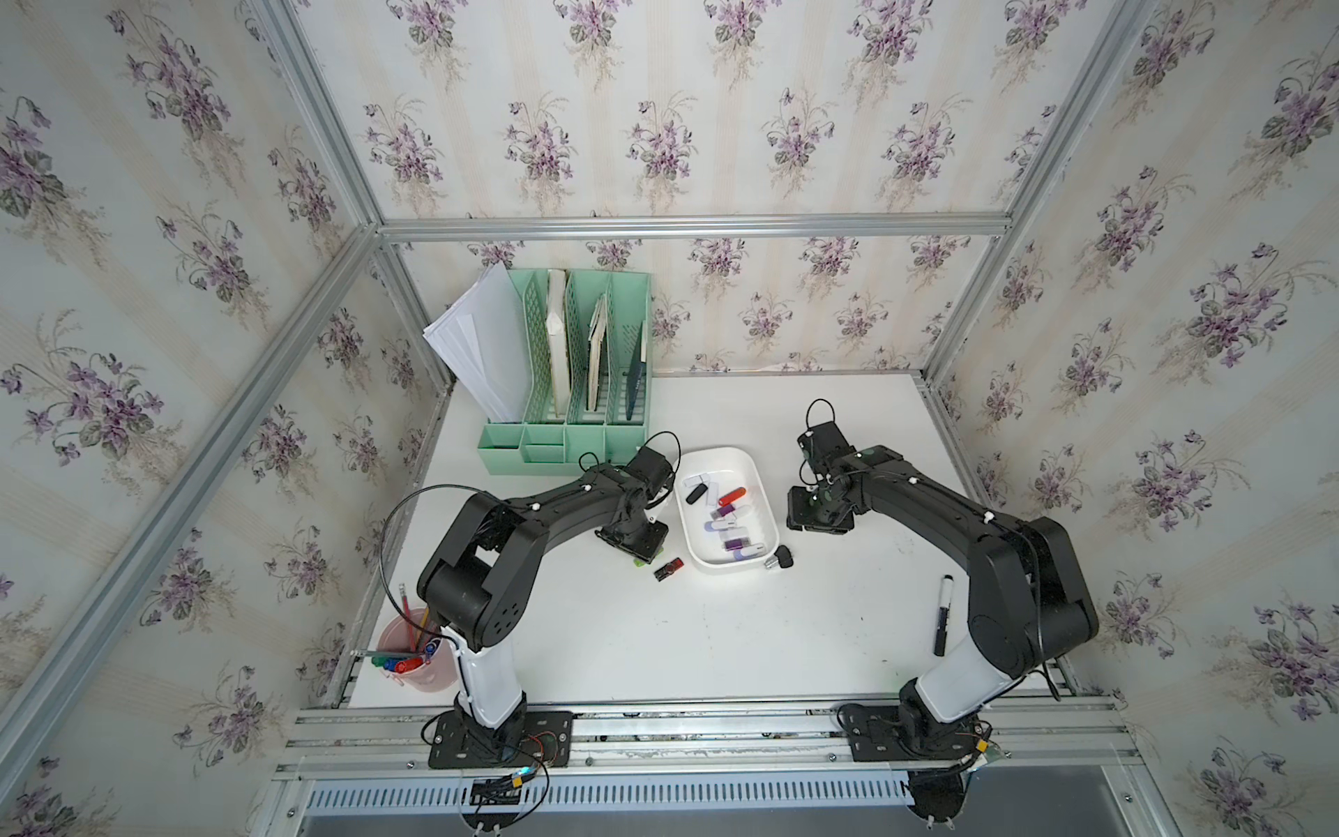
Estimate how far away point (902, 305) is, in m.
1.142
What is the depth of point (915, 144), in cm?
89.1
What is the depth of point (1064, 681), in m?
0.821
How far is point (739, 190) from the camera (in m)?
0.949
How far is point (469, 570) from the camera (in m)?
0.508
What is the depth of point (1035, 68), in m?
0.801
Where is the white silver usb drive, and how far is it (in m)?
(573, 573), 0.913 m
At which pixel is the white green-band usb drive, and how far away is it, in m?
(649, 612), 0.871 m
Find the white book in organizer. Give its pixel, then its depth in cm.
(556, 323), 94.0 cm
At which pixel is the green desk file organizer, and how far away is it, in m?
(586, 343), 1.004 m
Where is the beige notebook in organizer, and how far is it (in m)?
(602, 310), 1.067 m
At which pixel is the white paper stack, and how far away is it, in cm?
(483, 340), 96.7 cm
